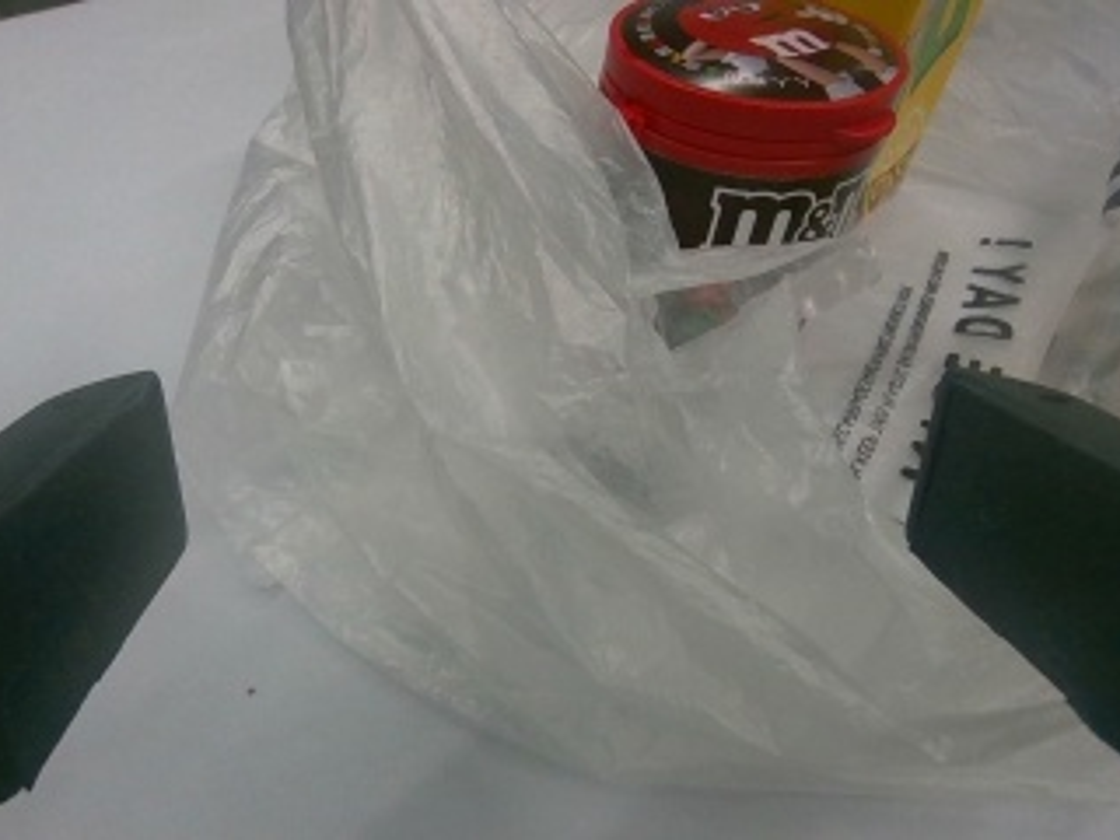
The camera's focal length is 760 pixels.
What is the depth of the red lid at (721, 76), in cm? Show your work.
True size ≈ 5.8 cm
Edges: (607, 66), (897, 92)
Size in pixels = √((897 − 607)² + (92 − 66)²) = 291 px
Distance = focal length × true size ÷ size in pixels = 760 × 5.8 ÷ 291 = 15.1 cm
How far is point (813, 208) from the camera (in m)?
0.161
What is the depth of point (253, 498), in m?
0.166
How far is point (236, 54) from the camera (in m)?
0.337
